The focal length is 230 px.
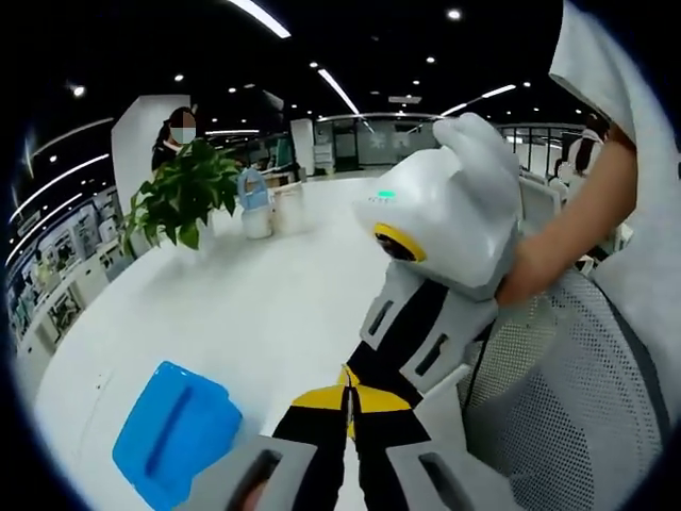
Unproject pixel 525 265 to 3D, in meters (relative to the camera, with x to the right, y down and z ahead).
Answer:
(0.108, -0.006, 0.111)

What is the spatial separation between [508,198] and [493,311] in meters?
0.058

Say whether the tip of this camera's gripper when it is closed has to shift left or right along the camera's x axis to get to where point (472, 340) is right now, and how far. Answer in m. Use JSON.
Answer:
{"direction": "right", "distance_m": 0.058}

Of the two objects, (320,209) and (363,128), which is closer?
(320,209)

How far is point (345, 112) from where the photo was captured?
4.505 metres

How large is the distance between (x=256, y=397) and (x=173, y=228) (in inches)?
17.95

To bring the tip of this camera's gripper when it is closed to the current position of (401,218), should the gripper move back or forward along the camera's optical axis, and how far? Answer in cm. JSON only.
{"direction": "back", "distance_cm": 3.1}

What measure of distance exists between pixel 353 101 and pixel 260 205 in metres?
5.163

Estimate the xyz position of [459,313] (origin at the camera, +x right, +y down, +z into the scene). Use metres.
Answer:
(0.058, 0.021, 0.112)

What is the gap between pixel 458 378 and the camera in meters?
0.103

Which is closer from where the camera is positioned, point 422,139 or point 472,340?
point 472,340

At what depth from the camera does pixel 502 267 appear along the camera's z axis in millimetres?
91

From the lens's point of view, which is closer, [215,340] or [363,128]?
[215,340]

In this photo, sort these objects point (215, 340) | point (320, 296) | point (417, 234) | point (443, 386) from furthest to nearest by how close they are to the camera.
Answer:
point (320, 296) > point (215, 340) > point (443, 386) > point (417, 234)

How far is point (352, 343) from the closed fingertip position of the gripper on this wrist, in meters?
0.173

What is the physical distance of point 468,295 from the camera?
0.107 m

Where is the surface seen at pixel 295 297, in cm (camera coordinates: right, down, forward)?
(-10.0, 3.9, 37.6)

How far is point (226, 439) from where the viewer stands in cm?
15.6

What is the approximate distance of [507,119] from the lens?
346.5 cm

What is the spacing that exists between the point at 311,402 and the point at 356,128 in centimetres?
565.8

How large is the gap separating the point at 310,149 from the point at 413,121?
2.588 m

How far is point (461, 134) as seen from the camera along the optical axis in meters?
0.069

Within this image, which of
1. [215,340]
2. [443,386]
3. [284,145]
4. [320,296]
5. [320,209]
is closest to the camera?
[443,386]

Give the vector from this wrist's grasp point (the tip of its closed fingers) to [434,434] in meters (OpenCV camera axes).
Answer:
(0.076, 0.099, 0.054)

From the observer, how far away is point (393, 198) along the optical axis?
0.286ft

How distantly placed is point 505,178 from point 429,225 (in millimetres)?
37

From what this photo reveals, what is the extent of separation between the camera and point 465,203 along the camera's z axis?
0.077 metres
